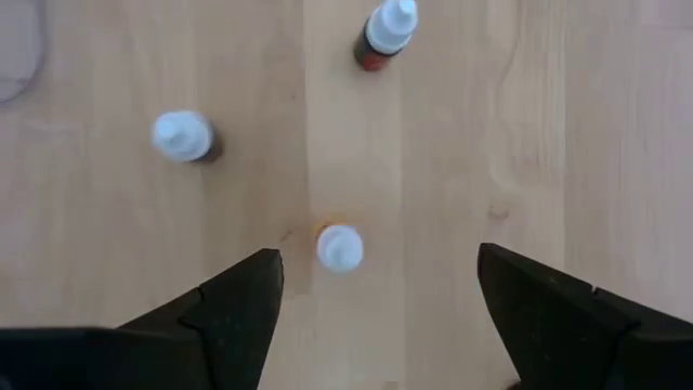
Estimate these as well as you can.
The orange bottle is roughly 2 cm across.
